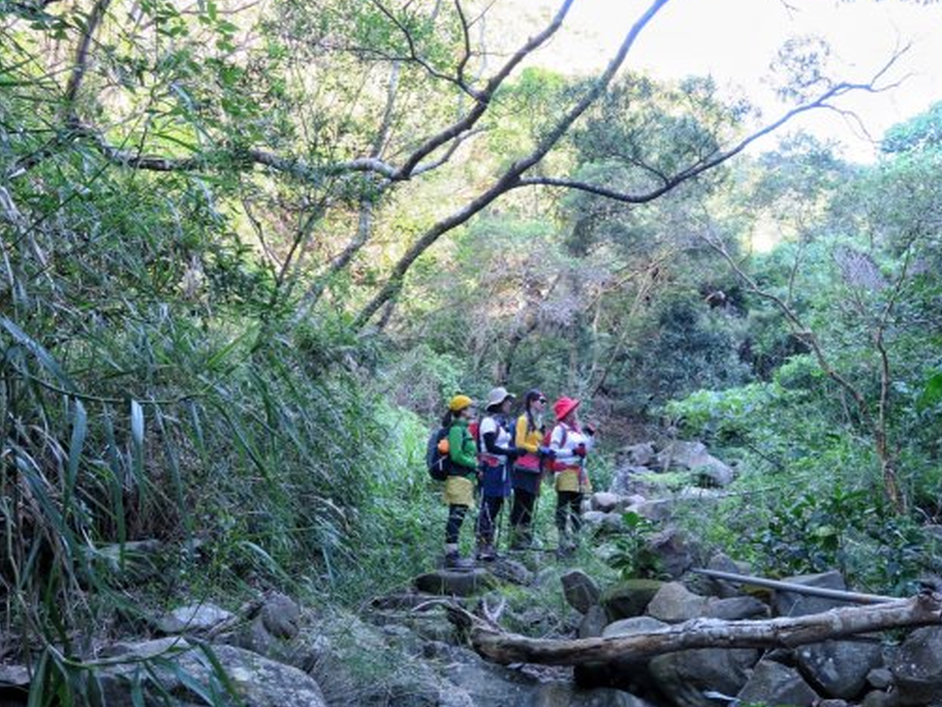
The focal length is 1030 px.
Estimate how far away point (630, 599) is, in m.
5.301
